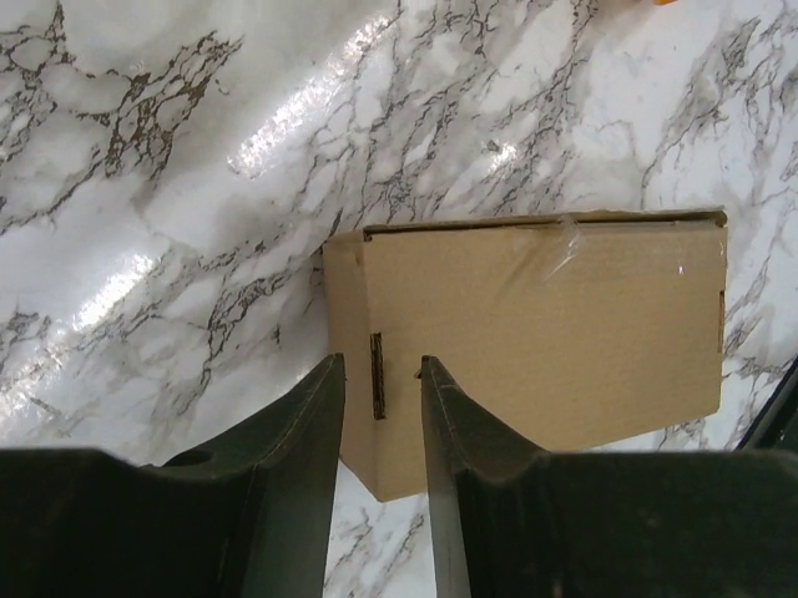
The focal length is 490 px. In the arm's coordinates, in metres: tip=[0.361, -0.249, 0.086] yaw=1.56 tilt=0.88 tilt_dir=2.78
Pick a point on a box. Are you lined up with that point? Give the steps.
Box: pixel (577, 323)
Where the gripper would land if lowered vertically: (365, 358)
Offset right in the picture ≈ 0.090 m
Offset up in the picture ≈ 0.008 m
Picture right, in the arm's axes = (cos(yaw), sin(yaw)) = (cos(1.56), sin(1.56)) = (0.011, 1.000)
Picture up, in the arm's axes = (-sin(yaw), cos(yaw)) = (-1.000, 0.011)
Move = offset right * picture right + offset up * picture up = 0.090 * (0.011, 1.000) + 0.008 * (-1.000, 0.011) = (-0.007, 0.090) m
Goal = tip + move = (0.361, -0.249) + (-0.007, 0.090) = (0.354, -0.159) m
Distance to move = sqrt((-0.007)^2 + 0.090^2) = 0.090 m
Lined up (within 0.02 m)? 0.090 >= 0.02, so no
